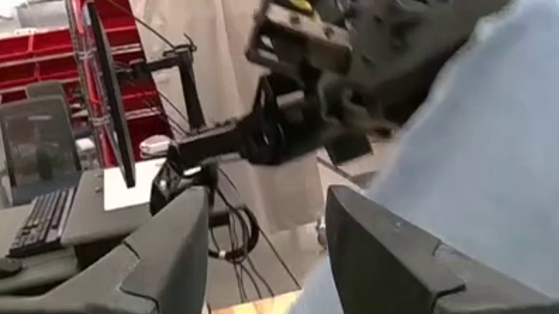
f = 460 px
point (64, 206) camera range: 1.38 m
depth reading for point (485, 30): 0.21 m
viewer distance to point (230, 51): 2.45 m
point (55, 138) depth: 3.21 m
depth reading for point (88, 162): 3.30 m
